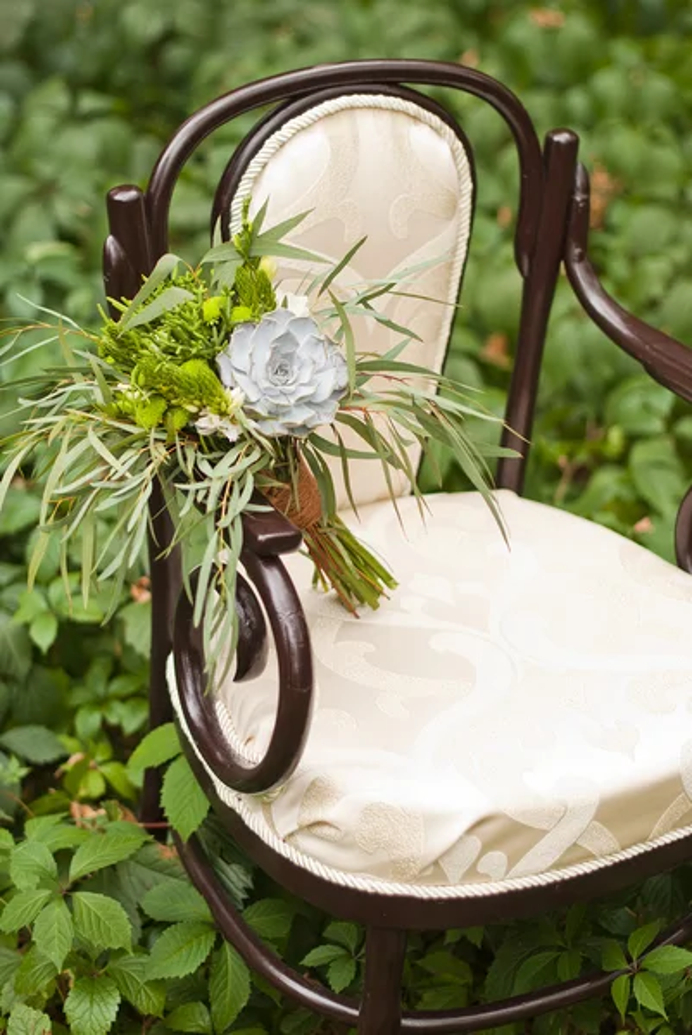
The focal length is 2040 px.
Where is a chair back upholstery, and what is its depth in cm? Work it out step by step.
Pixel: (377, 204)
Opposite edges: (339, 97), (408, 487)
Apparent size = sqrt((408 - 339)**2 + (487 - 97)**2) = 396 px
Real size ~ 43.9 cm
Distance = focal length * real size / apparent size = 2040 * 43.9 / 396 = 226.2 cm
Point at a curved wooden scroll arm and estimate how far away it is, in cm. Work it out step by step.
Pixel: (287, 654)
Opposite edges: (242, 792), (266, 513)
Apparent size = sqrt((266 - 242)**2 + (792 - 513)**2) = 280 px
Real size ~ 26.5 cm
Distance = focal length * real size / apparent size = 2040 * 26.5 / 280 = 193.1 cm
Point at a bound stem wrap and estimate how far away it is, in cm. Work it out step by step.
Pixel: (299, 499)
Opposite edges: (301, 457), (304, 528)
Apparent size = sqrt((304 - 301)**2 + (528 - 457)**2) = 71 px
Real size ~ 7.1 cm
Distance = focal length * real size / apparent size = 2040 * 7.1 / 71 = 204.0 cm
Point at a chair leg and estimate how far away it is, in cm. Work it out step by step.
Pixel: (161, 640)
Opposite edges: (154, 834), (157, 482)
Apparent size = sqrt((157 - 154)**2 + (834 - 482)**2) = 352 px
Real size ~ 39.8 cm
Distance = focal length * real size / apparent size = 2040 * 39.8 / 352 = 230.7 cm
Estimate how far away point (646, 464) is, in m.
3.039
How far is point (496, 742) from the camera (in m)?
2.021
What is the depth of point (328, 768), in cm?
199.6
